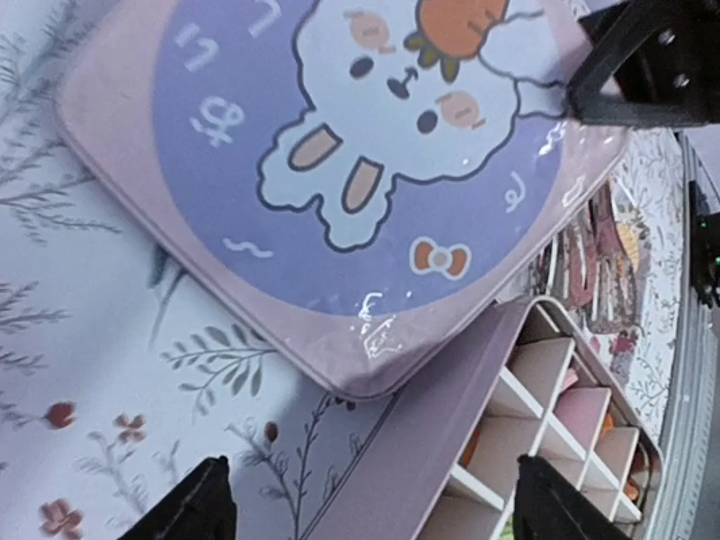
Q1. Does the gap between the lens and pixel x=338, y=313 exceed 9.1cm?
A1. yes

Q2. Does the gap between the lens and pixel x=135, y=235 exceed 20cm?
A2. no

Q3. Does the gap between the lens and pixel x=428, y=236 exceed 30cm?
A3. no

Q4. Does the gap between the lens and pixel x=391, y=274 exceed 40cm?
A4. no

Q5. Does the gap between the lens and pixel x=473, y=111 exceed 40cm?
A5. no

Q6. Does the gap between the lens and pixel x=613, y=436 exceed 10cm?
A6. yes

